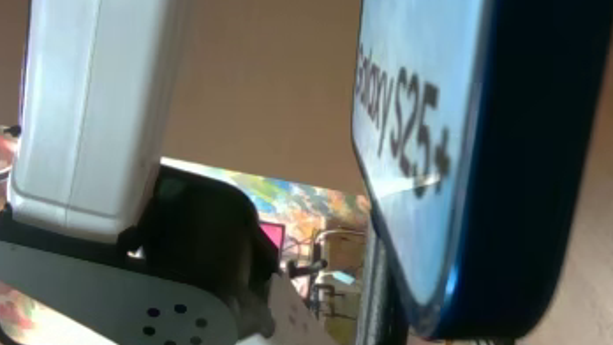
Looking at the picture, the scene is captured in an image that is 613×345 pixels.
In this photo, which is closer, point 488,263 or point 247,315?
point 488,263

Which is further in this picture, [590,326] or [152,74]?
[590,326]

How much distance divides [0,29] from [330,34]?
1.596 ft

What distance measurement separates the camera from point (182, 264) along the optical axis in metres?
0.291

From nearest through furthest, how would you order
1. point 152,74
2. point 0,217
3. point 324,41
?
point 152,74, point 0,217, point 324,41

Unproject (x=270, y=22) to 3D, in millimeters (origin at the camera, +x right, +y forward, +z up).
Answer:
(-50, 846, 220)

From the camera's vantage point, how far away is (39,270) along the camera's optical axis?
0.930 feet

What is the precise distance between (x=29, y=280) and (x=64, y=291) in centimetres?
1.6

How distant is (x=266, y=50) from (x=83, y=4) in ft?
2.105

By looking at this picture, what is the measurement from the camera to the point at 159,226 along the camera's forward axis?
0.306 metres

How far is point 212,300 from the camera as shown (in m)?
0.287

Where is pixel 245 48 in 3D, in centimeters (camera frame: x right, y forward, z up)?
(-8.7, 86.4, 18.4)

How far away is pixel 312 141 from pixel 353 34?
18.0 centimetres

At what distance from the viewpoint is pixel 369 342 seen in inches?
3.32

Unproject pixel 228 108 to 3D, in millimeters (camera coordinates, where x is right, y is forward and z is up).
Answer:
(-117, 902, 99)

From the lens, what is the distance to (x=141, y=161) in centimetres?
26.8

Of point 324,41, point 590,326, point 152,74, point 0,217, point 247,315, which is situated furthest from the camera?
point 324,41

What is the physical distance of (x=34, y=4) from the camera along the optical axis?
0.236 m

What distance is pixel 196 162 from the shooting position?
3.084 feet

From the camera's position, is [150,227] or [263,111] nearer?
[150,227]

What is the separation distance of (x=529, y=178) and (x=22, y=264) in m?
0.289

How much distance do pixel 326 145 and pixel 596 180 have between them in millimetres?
496

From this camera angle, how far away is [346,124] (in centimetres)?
89.1
